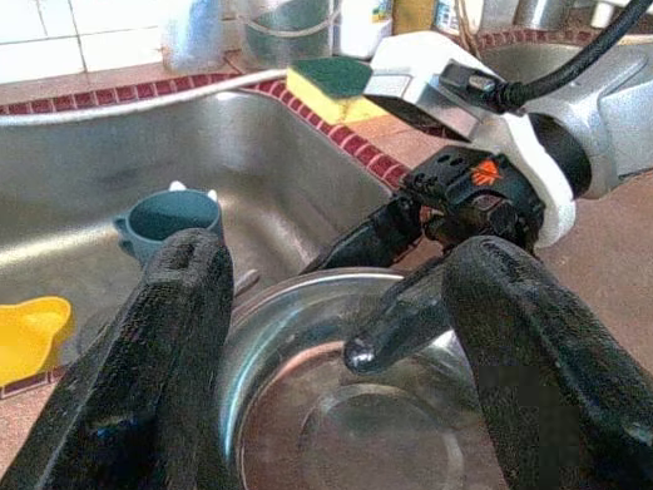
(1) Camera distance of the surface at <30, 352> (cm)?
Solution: 36.8 centimetres
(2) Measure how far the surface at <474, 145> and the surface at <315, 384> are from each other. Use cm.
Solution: 12.8 centimetres
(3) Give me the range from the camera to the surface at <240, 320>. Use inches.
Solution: 8.7 inches
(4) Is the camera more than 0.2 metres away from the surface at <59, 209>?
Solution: yep
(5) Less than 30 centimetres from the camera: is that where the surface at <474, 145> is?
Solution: yep
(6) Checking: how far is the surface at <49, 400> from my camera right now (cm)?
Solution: 6.2 centimetres
